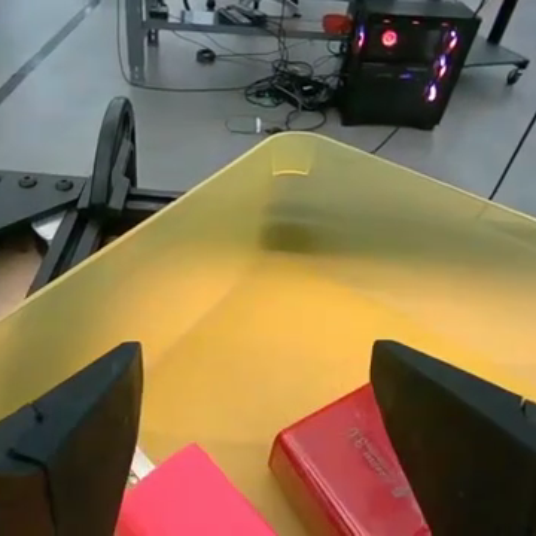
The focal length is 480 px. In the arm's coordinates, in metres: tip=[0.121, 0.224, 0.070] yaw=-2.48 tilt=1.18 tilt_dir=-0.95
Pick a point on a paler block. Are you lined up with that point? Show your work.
Paler block: pixel (188, 499)
Where the gripper would land if it went straight down: (223, 473)
Error right in the picture ≈ -0.011 m
Error up in the picture ≈ -0.008 m
Picture right, in the arm's axes = (cos(yaw), sin(yaw)) = (cos(-2.48), sin(-2.48)) = (-0.789, -0.614)
Picture up, in the arm's axes = (-sin(yaw), cos(yaw)) = (0.614, -0.789)
Move = error right × picture right + error up × picture up = -0.011 × (-0.789, -0.614) + (-0.008) × (0.614, -0.789) = (0.004, 0.013) m
New position = tip + move = (0.121, 0.224) + (0.004, 0.013) = (0.125, 0.237) m
Length of the move = √(0.004² + 0.013²) = 0.014 m
Lined up (within 0.02 m)? 0.014 < 0.02, so yes
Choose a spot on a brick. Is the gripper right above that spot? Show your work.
Brick: pixel (349, 465)
Where the gripper would land if it went straight down: (223, 473)
Error right in the picture ≈ 0.037 m
Error up in the picture ≈ 0.000 m
Picture right, in the arm's axes = (cos(yaw), sin(yaw)) = (cos(-2.48), sin(-2.48)) = (-0.789, -0.614)
Picture up, in the arm's axes = (-sin(yaw), cos(yaw)) = (0.614, -0.789)
Move = error right × picture right + error up × picture up = 0.037 × (-0.789, -0.614) + 0.000 × (0.614, -0.789) = (-0.029, -0.023) m
New position = tip + move = (0.121, 0.224) + (-0.029, -0.023) = (0.092, 0.201) m
Length of the move = √((-0.029)² + (-0.023)²) = 0.037 m
Lined up (within 0.02 m)? 0.037 ≥ 0.02, so no
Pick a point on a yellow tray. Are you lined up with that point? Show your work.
Yellow tray: pixel (445, 283)
Where the gripper would land if it went straight down: (223, 473)
Error right in the picture ≈ 0.103 m
Error up in the picture ≈ 0.091 m
Picture right, in the arm's axes = (cos(yaw), sin(yaw)) = (cos(-2.48), sin(-2.48)) = (-0.789, -0.614)
Picture up, in the arm's axes = (-sin(yaw), cos(yaw)) = (0.614, -0.789)
Move = error right × picture right + error up × picture up = 0.103 × (-0.789, -0.614) + 0.091 × (0.614, -0.789) = (-0.025, -0.135) m
New position = tip + move = (0.121, 0.224) + (-0.025, -0.135) = (0.096, 0.089) m
Length of the move = √((-0.025)² + (-0.135)²) = 0.137 m
Lined up (within 0.02 m)? 0.137 ≥ 0.02, so no
